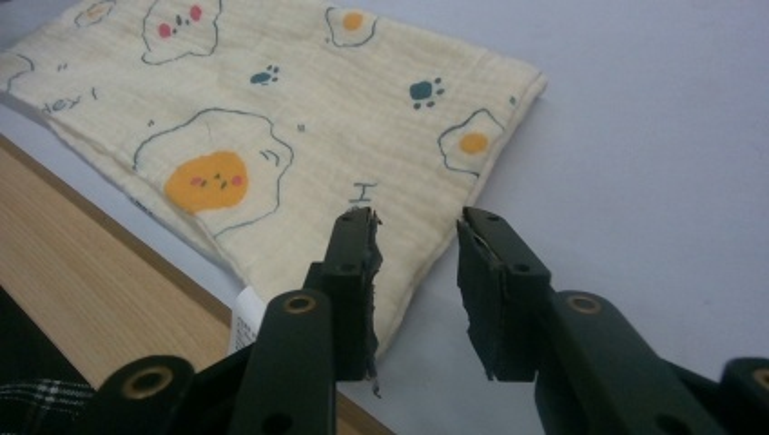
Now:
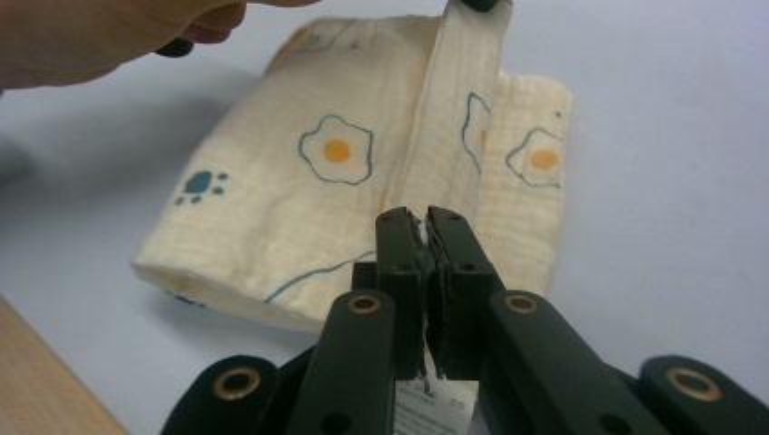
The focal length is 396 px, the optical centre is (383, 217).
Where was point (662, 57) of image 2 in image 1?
out of view
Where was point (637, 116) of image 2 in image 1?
[654, 19]
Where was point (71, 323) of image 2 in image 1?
[146, 219]
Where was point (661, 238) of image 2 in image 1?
[677, 119]
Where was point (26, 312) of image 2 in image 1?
[107, 213]
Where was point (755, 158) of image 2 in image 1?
out of view
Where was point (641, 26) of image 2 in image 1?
out of view
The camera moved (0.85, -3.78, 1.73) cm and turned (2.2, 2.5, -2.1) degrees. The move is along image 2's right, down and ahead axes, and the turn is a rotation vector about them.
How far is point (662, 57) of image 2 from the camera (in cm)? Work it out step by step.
In image 1: out of view, so can't triangulate
Depth ≈ 20.8 cm
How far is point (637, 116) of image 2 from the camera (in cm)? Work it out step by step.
In image 1: (654, 19)
Lens distortion: small
Without the rotation = (654, 19) rotated by (-2.2, -2.5, 2.1) degrees = (631, 52)
Shift in y = 52 - 116 = -64 px
Pixels from centre = 52 - 217 = -165 px
Depth = (focal length × move down - pixels from centre × move ahead) / shift = (396 × (-3.78) - (-165) × 1.73) / (-64) = (-1496.88 - (-285.45)) / (-64) = -1211.43 / (-64) = 18.9 cm
